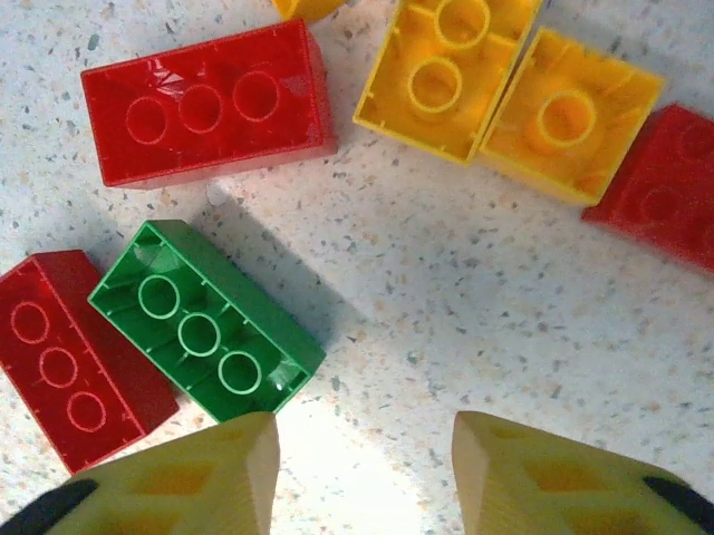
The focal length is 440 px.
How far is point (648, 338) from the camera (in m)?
0.127
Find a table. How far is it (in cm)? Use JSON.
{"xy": [446, 291], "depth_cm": 13.4}
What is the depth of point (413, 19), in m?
0.107
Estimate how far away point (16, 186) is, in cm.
15.1
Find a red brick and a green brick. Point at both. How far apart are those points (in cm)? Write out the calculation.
Red brick: at (71, 357), depth ≈ 13.2 cm
Green brick: at (208, 323), depth ≈ 13.0 cm
Difference across the image ≈ 4.4 cm
Depth difference = 13.2 - 13.0 = 0.2 cm
Straight-line distance = sqrt(difference across the image^2 + depth difference^2) = sqrt(4.4^2 + 0.2^2) = 4.4 cm
